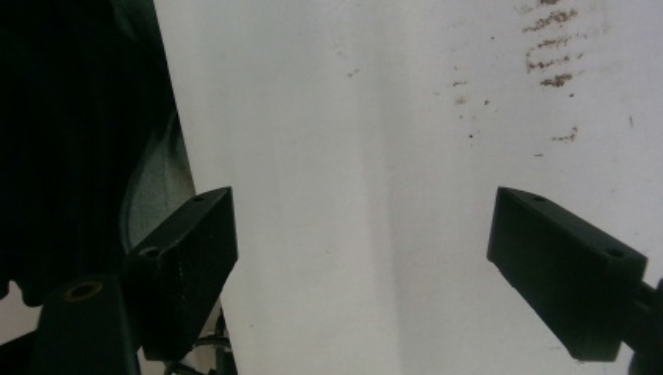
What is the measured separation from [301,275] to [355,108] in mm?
118

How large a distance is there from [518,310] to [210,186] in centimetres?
22.0

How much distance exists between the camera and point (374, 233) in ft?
0.732

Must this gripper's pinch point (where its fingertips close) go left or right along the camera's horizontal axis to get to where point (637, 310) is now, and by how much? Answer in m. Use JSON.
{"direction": "right", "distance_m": 0.051}

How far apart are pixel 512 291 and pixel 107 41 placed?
0.374m

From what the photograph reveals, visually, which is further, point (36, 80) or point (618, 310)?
point (36, 80)

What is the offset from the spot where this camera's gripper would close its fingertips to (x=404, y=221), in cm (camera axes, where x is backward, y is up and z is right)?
(-10.7, -1.3, 3.9)

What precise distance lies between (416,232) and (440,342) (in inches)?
3.12

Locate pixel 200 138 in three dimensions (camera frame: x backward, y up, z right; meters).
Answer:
(-0.230, 0.034, -0.088)

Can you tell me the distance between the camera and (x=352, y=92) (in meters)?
0.212

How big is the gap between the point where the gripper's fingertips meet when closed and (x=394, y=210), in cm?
11.2

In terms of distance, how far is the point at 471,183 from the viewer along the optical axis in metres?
0.210

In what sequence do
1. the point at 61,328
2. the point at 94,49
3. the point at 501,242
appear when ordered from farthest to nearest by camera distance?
1. the point at 94,49
2. the point at 501,242
3. the point at 61,328

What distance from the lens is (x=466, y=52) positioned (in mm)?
199

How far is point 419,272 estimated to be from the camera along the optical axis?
223 millimetres

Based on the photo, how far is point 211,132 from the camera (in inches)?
9.00

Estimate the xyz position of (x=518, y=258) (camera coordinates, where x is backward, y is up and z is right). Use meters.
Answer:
(-0.091, -0.019, 0.051)

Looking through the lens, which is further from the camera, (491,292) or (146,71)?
(146,71)

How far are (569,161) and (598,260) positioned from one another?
0.537 ft

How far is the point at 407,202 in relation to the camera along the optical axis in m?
0.217

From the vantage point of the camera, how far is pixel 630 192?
0.198 m

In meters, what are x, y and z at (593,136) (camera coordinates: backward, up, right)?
(-0.196, 0.030, 0.154)

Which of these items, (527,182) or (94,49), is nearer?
(527,182)

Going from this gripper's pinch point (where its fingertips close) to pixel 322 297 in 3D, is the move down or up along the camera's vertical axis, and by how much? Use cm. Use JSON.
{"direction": "down", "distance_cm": 6.8}

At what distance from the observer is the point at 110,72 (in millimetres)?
294

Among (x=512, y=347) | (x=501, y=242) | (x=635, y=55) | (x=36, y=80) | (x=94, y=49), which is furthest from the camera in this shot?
(x=94, y=49)
